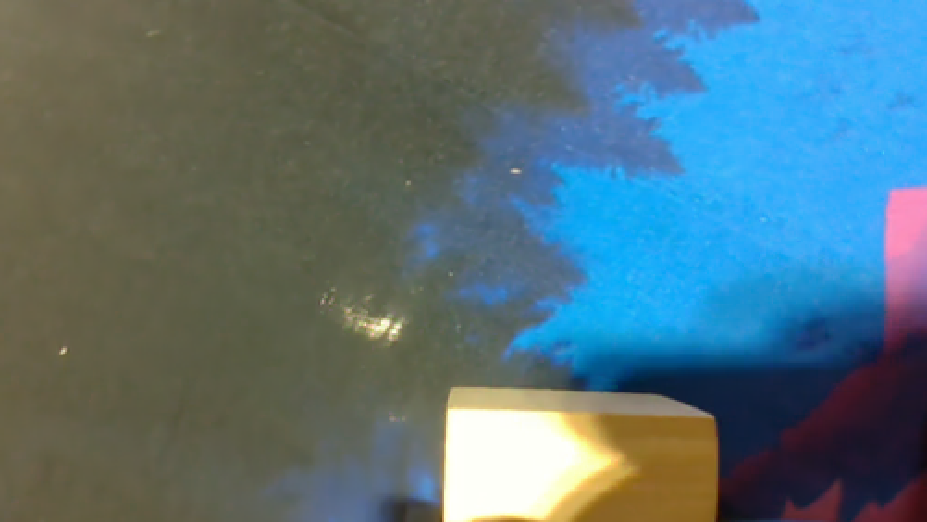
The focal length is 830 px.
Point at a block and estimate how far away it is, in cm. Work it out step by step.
Location: (581, 469)
Edge pixels: (445, 481), (717, 493)
Size in pixels = √((717 − 445)² + (493 − 481)²) = 272 px
Real size ≈ 5.8 cm
Distance from the camera = focal length × real size / size in pixels = 830 × 5.8 / 272 = 17.7 cm
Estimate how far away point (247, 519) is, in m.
0.25
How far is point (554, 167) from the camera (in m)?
0.25
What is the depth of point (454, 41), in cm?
24.8
